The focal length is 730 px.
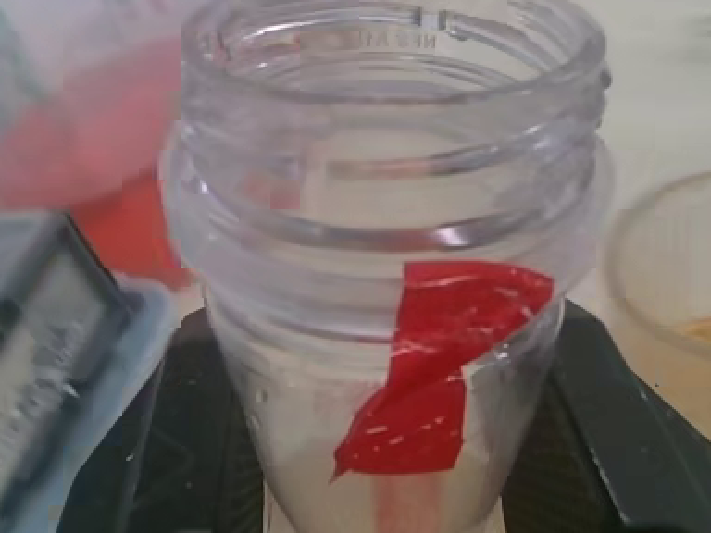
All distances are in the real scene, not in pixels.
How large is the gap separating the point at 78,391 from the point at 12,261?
60 millimetres

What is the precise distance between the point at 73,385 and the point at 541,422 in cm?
26.4

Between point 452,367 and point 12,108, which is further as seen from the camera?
point 12,108

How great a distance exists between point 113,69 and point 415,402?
28.2 cm

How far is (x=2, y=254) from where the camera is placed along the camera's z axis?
285 mm

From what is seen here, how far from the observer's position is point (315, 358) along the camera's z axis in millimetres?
62

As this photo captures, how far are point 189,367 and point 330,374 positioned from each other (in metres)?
0.01

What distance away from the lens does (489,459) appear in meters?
0.07

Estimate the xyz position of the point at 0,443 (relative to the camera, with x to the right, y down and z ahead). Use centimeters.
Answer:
(-13.1, 6.6, 26.2)

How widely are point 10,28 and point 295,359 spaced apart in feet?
0.88

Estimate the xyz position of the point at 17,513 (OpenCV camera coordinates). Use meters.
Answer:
(-0.127, 0.093, 0.267)

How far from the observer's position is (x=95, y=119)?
30.8 cm

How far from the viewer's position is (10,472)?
26.5cm

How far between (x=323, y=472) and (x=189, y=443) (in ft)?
0.04

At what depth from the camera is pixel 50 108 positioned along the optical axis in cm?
29.9

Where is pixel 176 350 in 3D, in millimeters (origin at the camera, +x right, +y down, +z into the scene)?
(-17, 8, 70)

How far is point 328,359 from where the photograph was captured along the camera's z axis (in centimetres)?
6.1

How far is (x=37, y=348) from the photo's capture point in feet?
0.92

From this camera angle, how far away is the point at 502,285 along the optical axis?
0.194 ft

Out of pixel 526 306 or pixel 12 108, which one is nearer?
pixel 526 306
